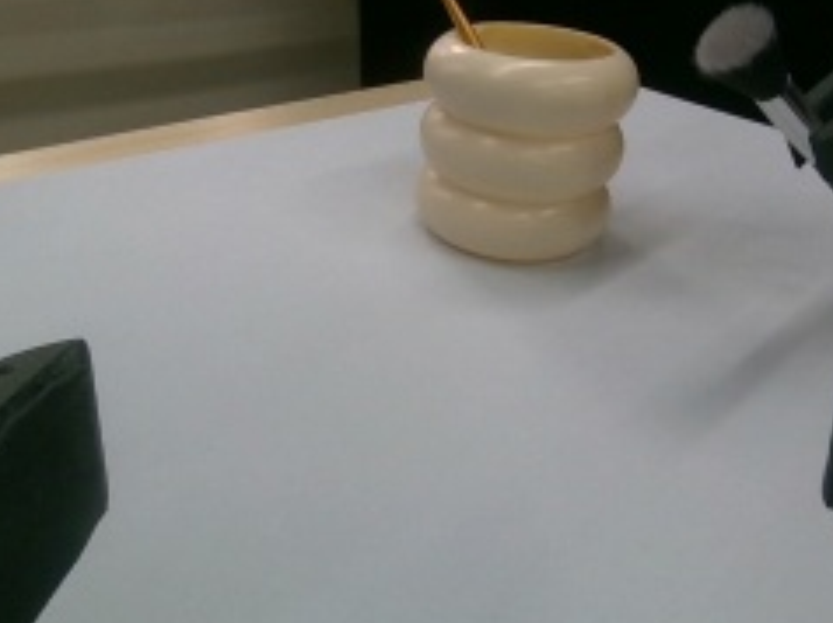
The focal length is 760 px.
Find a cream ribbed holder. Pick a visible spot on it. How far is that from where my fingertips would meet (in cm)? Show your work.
Where the fingertips would meet: at (457, 359), depth ≈ 11.2 cm
Cream ribbed holder: at (530, 96), depth ≈ 32.7 cm
Forward = object depth - fingertip depth = 32.7 - 11.2 = 21.5 cm
Right of the fingertips ≈ 5.2 cm
Down from the fingertips ≈ -10.1 cm
Total distance = √(forward² + right² + down²) = √(21.5² + 5.2² + (-10.1)²) = 24.3 cm
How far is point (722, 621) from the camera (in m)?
0.206
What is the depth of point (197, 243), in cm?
37.5
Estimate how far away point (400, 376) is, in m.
0.292
